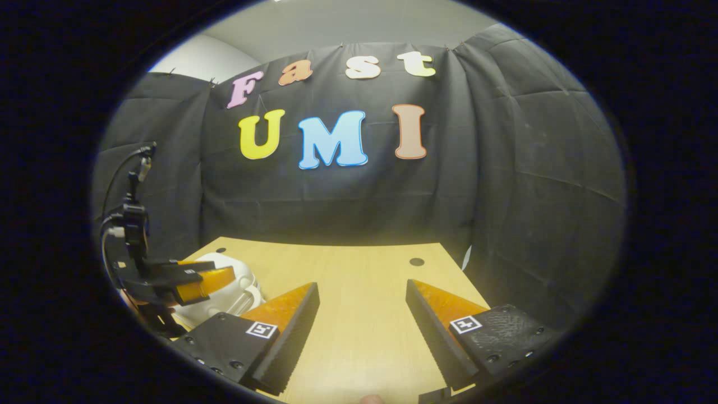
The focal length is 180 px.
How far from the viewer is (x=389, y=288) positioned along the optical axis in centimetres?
44.7

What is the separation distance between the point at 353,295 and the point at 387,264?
189 mm

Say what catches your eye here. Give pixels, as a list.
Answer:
- case (236,285)

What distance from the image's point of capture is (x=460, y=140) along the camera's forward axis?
2.113ft

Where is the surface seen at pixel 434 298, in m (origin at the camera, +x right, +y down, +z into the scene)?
(0.054, 0.074, 0.105)

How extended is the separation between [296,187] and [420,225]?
0.612 m

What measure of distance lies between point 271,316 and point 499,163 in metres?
0.789

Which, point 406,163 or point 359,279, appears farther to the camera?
point 406,163

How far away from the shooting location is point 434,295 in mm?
109

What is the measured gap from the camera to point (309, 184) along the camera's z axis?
78.8cm

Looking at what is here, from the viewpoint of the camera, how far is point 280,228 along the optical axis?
851mm

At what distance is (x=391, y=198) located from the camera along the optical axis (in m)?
0.768

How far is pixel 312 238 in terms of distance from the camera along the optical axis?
84.5 cm

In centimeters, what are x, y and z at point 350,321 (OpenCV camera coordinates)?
(-2.2, 30.1, 33.5)

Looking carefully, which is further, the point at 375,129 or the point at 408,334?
the point at 375,129

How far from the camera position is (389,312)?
1.178 feet

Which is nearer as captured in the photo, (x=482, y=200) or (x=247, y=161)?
(x=482, y=200)

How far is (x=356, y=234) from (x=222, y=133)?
106.0 centimetres
